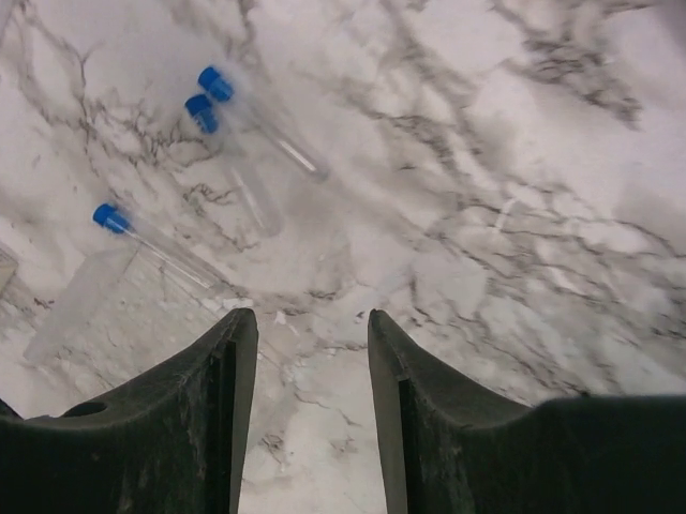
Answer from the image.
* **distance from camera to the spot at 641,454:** 1.3 in.
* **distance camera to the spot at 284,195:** 10.2 in.
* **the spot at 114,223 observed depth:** 10.3 in.
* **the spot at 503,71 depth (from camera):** 9.3 in.
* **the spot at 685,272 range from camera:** 9.5 in.
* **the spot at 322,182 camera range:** 10.0 in.
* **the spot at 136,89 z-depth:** 10.2 in.
